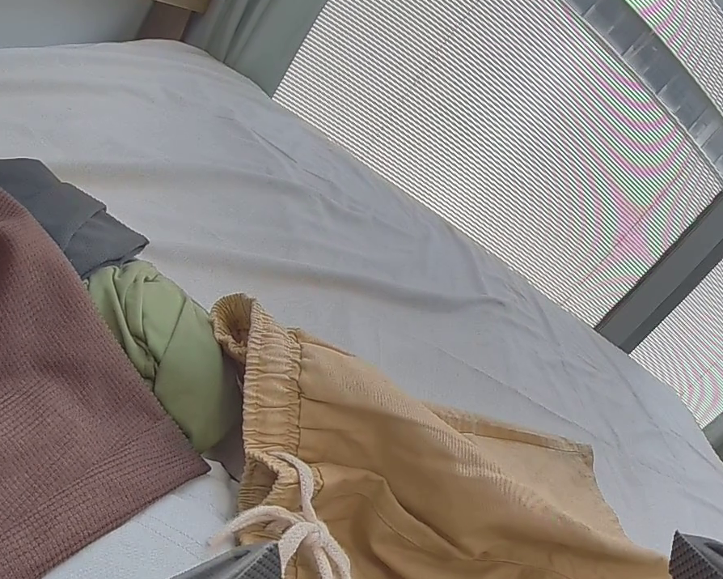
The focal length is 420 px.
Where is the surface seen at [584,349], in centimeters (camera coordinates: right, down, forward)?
(54.1, 14.2, 92.2)

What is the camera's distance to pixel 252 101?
91.2cm

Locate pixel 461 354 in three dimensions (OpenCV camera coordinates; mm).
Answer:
(126, 82, 521)

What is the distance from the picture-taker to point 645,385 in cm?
104.3

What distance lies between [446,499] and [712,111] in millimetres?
1512

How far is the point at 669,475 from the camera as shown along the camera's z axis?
589 mm

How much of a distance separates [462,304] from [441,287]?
0.141 feet

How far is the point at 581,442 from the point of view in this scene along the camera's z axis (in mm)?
505

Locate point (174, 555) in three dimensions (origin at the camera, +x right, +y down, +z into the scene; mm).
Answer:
(-89, 113, 162)

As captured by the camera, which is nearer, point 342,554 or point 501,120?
point 342,554

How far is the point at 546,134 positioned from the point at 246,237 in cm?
101.7

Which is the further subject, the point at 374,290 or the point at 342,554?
the point at 374,290

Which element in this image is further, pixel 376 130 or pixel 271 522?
pixel 376 130

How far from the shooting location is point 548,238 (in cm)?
126.2

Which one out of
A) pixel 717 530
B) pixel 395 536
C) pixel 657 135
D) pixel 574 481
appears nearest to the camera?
pixel 395 536

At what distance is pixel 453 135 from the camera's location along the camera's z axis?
3.791ft

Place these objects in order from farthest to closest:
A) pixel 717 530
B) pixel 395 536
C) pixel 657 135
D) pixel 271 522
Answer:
pixel 657 135 → pixel 717 530 → pixel 395 536 → pixel 271 522

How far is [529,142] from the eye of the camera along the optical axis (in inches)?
44.85

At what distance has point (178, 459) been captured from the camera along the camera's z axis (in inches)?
7.87

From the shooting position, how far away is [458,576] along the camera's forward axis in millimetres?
208

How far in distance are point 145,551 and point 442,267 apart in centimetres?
66.6

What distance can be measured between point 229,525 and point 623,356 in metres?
1.35

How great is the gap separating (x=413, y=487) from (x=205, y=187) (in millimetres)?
410
